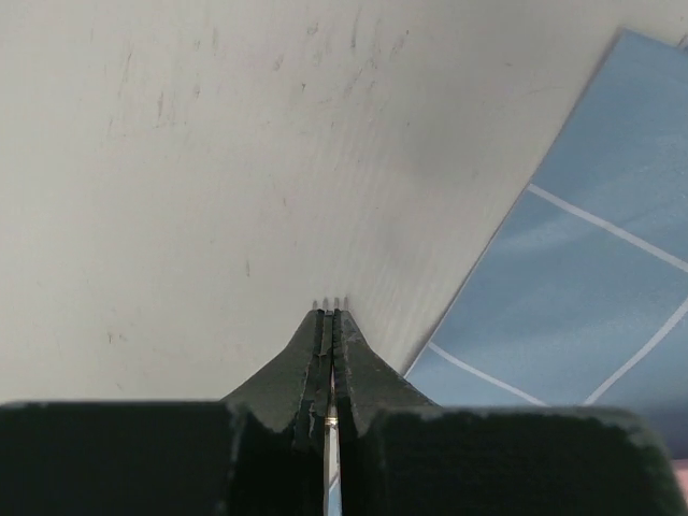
What's the distance to point (18, 203) from the camera position, in millimeters?
Answer:
311 mm.
What's the distance to point (577, 252) from the camera position, in millimeters?
Answer:
191 mm.
What's the distance to point (99, 230) from the camera position, in millimeters?
Answer:
290 mm.
What's the distance to point (403, 101) from the camera position, in millimeters?
Answer:
201 mm.
